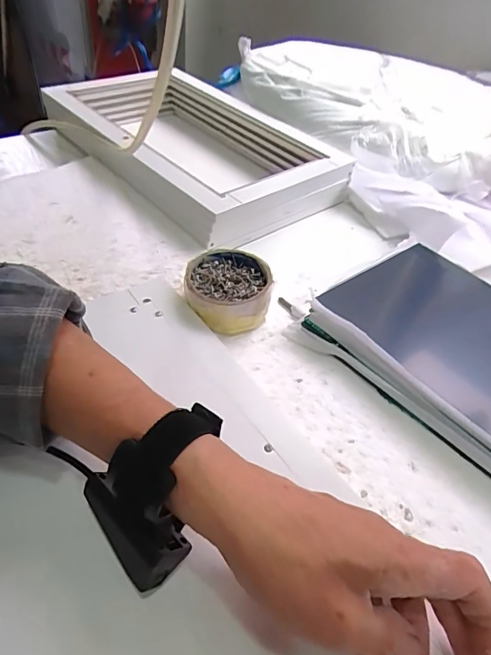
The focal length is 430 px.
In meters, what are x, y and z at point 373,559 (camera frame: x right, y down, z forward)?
(0.058, 0.105, 0.195)

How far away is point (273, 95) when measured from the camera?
2.432 ft

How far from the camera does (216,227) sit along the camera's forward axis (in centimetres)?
49.7

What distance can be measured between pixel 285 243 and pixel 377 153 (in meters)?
0.199

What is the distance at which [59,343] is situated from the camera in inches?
9.53

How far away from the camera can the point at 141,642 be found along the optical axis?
0.230m

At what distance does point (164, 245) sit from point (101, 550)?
1.105 feet

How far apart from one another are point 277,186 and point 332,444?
0.341 meters

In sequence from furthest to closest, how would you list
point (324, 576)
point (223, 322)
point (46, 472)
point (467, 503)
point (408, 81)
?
point (408, 81), point (223, 322), point (467, 503), point (46, 472), point (324, 576)

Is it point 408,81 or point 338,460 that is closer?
point 338,460

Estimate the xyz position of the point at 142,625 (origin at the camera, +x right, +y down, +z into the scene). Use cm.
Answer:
(-5.8, 16.7, 23.5)

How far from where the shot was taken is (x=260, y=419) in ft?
1.103

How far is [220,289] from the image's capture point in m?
0.419

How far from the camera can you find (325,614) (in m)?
0.186

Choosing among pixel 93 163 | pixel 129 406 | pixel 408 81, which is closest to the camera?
pixel 129 406

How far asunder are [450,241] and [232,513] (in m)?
0.452

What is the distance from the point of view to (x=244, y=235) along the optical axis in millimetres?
543

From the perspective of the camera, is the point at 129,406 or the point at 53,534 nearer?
the point at 129,406

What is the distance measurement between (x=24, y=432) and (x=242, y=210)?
359 millimetres

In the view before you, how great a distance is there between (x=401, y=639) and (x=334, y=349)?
23.9cm

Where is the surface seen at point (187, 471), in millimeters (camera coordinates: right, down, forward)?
(-28, 70, 207)

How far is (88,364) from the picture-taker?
24.1 cm
